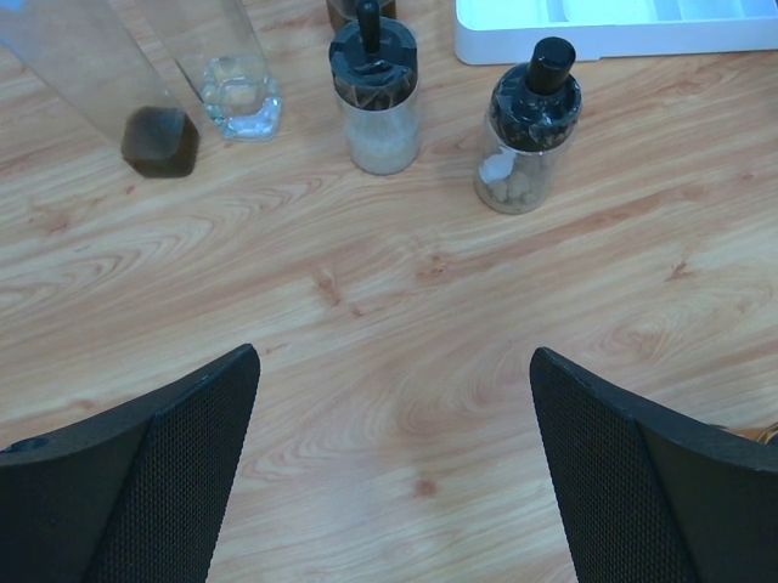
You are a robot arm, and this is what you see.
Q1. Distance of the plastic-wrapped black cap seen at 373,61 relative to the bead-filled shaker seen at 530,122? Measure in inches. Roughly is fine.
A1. 4 in.

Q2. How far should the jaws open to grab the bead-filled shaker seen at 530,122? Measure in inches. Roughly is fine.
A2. 2 in.

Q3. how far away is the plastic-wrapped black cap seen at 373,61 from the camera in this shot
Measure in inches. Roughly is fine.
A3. 13 in.

